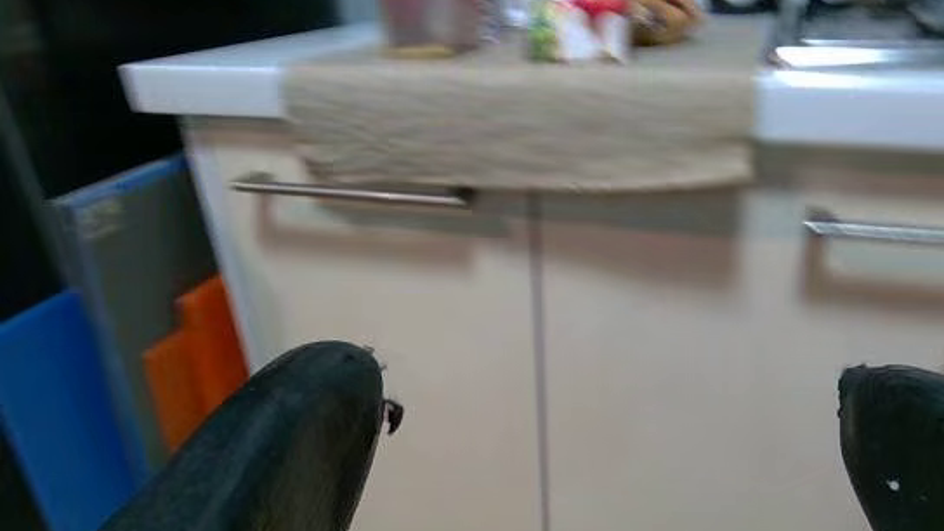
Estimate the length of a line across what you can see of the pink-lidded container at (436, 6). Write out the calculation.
Real size ≈ 7.3 cm
Edges: (379, 6), (479, 6)
Apparent size = 479 - 379 = 100 px
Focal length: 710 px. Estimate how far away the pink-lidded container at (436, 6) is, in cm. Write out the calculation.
Distance from the camera = focal length * real size / apparent size = 710 * 7.3 / 100 = 51.8 cm
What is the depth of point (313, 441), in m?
0.077
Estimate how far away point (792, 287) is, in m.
0.477
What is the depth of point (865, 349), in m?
0.480
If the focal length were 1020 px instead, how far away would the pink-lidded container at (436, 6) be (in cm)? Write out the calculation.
Distance from the camera = focal length * real size / apparent size = 1020 * 7.3 / 100 = 74.5 cm
